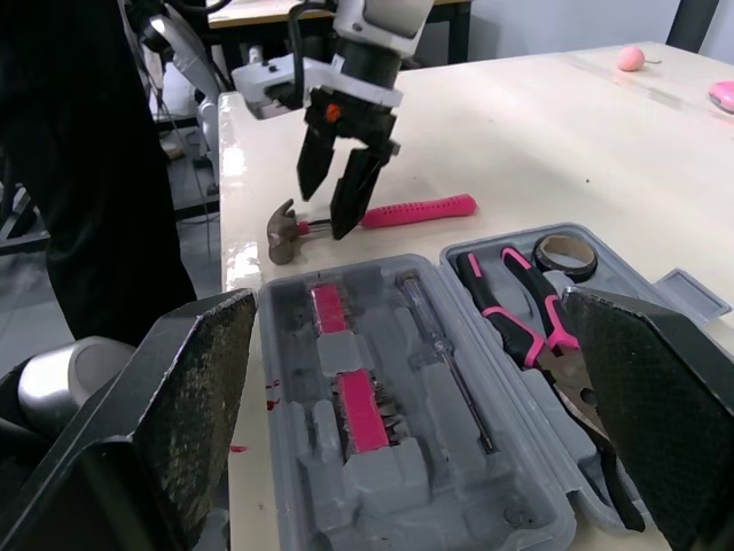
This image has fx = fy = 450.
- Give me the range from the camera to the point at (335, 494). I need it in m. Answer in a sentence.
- Looking through the camera, the point at (335, 494) is about 0.205 m away.
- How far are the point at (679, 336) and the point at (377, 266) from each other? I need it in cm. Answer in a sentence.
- A string stretched from the point at (679, 336) to the point at (377, 266) would measure 24.7 cm.
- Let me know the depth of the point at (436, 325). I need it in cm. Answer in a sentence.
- In camera coordinates, the point at (436, 325) has a depth of 27.5 cm.
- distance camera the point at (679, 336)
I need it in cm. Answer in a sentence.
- The distance between the lens and the point at (679, 336) is 6.9 cm.
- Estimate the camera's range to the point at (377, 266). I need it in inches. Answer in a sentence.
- The point at (377, 266) lies at roughly 12.3 in from the camera.
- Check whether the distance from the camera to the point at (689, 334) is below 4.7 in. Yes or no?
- yes
